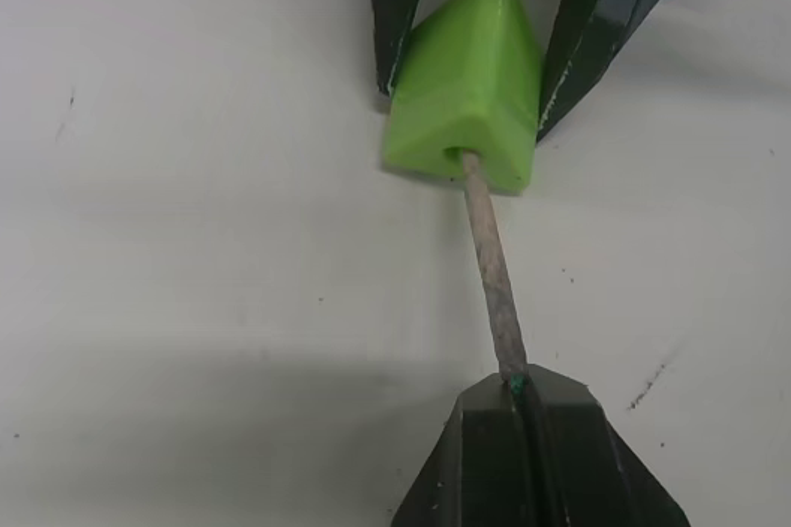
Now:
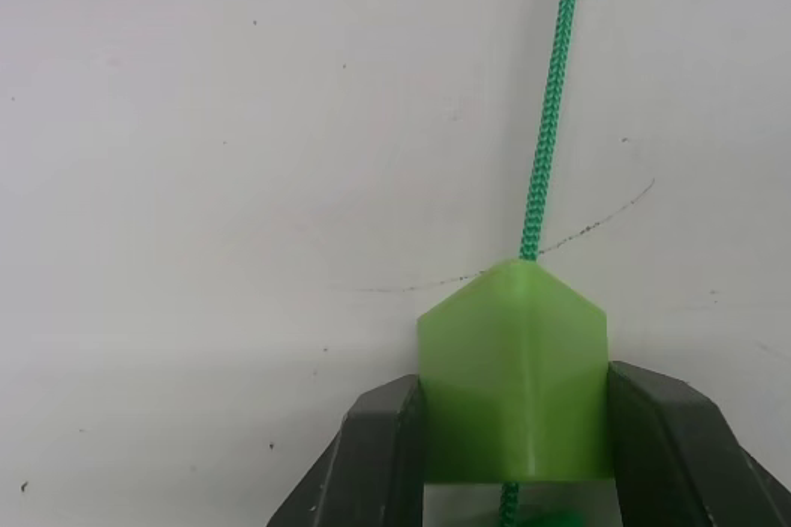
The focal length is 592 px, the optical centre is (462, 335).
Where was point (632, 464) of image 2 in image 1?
on the gripper
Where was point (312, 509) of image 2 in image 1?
on the gripper
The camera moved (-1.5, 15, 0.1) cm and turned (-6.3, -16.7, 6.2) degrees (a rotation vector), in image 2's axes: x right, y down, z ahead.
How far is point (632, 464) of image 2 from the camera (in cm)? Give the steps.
In image 1: it moves with the camera, so can't triangulate
Depth ≈ 8.2 cm
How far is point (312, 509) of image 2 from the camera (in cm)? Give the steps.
In image 1: it moves with the camera, so can't triangulate
Depth ≈ 6.6 cm
